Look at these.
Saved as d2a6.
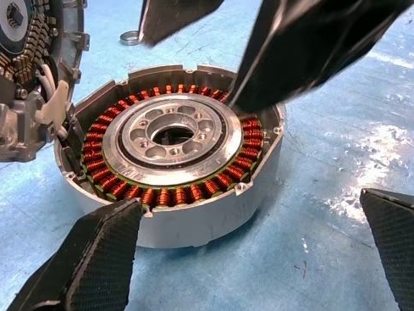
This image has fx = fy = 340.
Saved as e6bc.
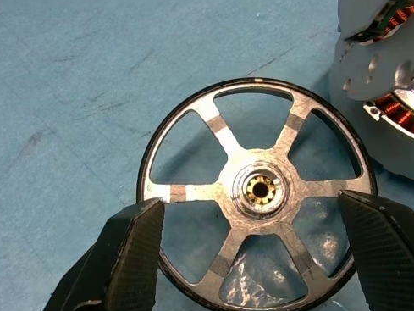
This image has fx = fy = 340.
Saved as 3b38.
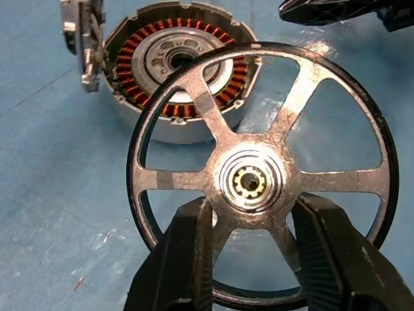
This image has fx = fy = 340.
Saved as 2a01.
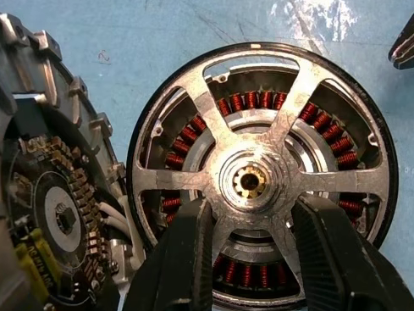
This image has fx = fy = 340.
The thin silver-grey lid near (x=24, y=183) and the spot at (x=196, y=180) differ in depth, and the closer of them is the thin silver-grey lid near (x=24, y=183).
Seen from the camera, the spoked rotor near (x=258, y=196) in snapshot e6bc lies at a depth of 11 cm.
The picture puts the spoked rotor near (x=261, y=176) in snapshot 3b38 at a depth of 10 cm.
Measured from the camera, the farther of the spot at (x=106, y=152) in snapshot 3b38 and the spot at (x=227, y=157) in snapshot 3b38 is the spot at (x=106, y=152) in snapshot 3b38.
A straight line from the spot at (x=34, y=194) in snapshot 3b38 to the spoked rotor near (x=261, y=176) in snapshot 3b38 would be 13 cm long.
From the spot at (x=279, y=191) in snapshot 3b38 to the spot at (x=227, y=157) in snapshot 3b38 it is 2 cm.
